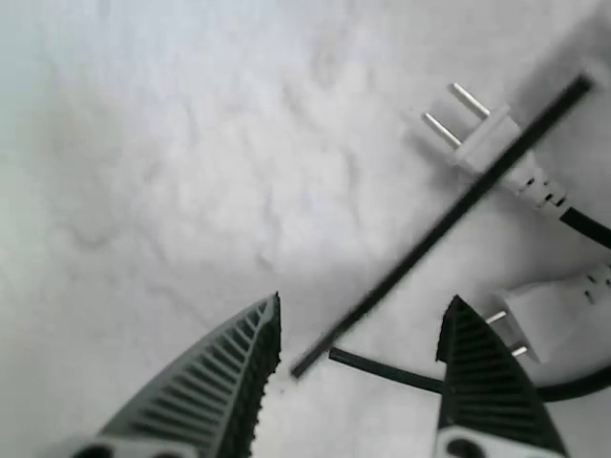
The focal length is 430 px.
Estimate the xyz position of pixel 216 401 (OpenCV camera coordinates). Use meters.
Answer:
(-0.016, 0.036, 0.089)

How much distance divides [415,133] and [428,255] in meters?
0.037

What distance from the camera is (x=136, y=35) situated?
0.462ft

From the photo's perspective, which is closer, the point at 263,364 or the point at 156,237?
the point at 263,364

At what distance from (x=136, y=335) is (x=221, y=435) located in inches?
3.14

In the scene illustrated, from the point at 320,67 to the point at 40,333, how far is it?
133 millimetres

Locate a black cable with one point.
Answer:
(382, 368)

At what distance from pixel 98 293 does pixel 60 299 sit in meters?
0.015

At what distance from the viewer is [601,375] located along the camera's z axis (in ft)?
0.410

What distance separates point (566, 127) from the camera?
12.4cm

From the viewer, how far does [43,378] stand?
15.6 centimetres

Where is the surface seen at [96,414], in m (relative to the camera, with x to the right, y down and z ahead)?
(-0.070, 0.067, 0.154)

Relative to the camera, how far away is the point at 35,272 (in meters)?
0.153

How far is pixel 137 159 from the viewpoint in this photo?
5.68 inches

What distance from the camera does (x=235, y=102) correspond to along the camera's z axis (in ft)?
0.452

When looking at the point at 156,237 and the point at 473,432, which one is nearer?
the point at 473,432

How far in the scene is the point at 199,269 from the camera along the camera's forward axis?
14.4 centimetres
